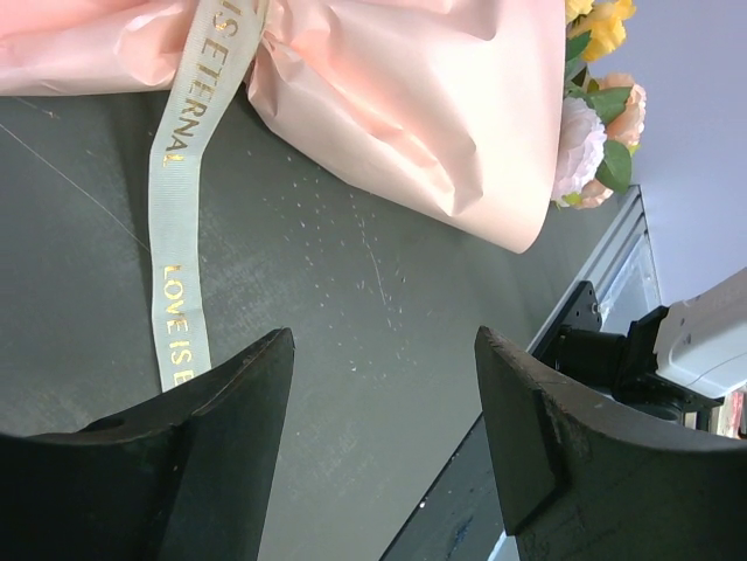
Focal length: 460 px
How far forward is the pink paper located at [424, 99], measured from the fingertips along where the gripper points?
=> 13.3 centimeters
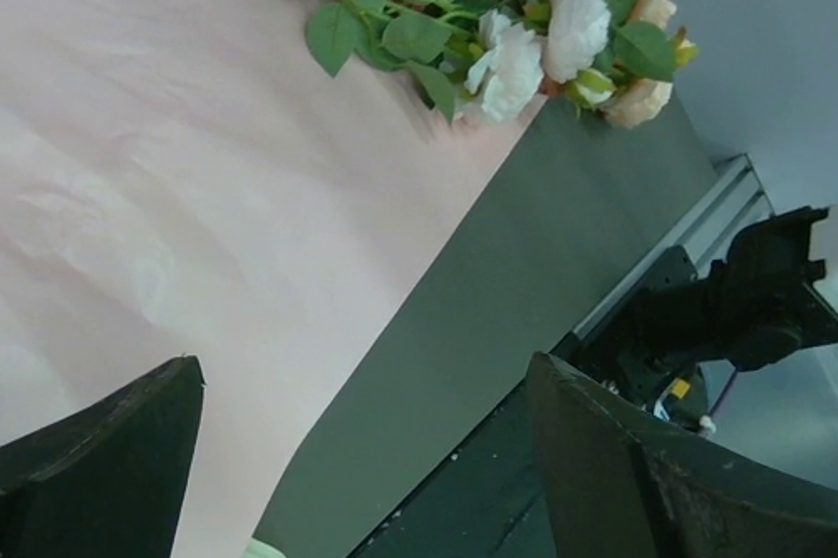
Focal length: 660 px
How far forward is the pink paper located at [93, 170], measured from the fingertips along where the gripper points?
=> 15.9 centimeters
